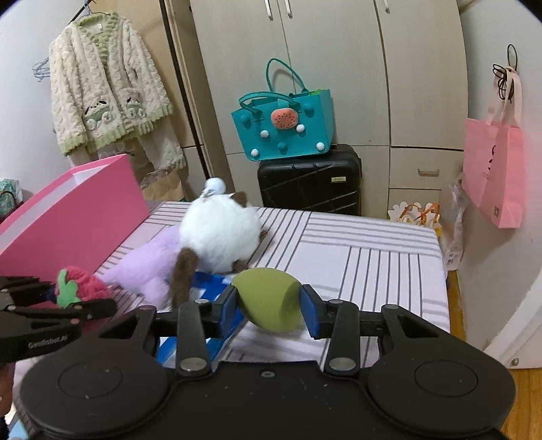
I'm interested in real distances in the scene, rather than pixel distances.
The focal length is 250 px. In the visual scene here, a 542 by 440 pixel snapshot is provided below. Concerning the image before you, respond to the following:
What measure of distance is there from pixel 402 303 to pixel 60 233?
36.8 cm

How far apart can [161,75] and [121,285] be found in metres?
1.211

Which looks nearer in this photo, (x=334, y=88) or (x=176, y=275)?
(x=176, y=275)

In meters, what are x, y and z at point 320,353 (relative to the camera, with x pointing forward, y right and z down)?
(0.162, 0.038, 0.084)

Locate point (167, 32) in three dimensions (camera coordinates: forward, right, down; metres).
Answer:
(0.590, -0.330, -0.678)

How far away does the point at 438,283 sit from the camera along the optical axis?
186mm

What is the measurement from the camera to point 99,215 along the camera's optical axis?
28.8cm

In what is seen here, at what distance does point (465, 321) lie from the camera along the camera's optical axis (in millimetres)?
731

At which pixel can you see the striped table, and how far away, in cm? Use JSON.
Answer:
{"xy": [356, 253], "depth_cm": 23.8}

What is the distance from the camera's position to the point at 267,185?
86.5 centimetres

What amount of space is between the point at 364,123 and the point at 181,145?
0.929 m

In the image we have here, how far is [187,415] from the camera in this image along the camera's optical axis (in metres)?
0.038

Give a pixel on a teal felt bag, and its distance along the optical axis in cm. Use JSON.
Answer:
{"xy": [285, 125], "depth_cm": 73.1}

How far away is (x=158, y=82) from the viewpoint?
92.8cm

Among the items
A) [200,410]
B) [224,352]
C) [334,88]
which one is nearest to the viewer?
[200,410]

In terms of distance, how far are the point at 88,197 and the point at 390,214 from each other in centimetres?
107.7

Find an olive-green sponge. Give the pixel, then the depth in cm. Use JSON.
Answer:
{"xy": [268, 298], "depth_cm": 14.1}

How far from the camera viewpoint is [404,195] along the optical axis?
0.973 meters

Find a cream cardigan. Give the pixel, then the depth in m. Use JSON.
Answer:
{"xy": [108, 91], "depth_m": 0.773}

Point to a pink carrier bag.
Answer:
(495,169)

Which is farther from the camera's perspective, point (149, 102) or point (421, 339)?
point (149, 102)

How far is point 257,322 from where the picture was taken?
0.481ft

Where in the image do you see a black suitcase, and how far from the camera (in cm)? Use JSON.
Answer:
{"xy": [312, 179], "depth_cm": 80.8}
